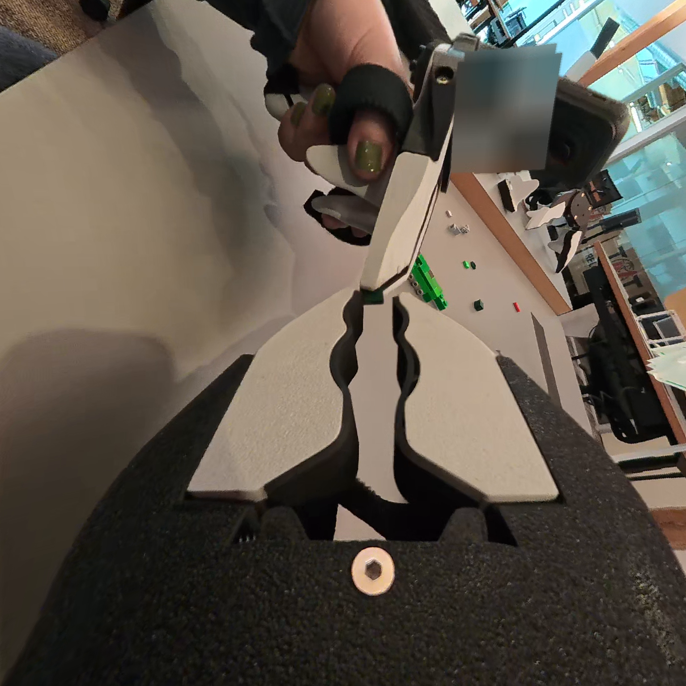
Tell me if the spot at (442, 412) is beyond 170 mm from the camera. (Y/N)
N
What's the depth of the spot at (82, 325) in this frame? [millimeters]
139 mm
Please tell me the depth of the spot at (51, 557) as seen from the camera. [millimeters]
116 mm
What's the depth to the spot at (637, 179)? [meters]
4.262 m
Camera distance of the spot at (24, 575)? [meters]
0.112 m
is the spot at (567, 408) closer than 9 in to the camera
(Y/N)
N
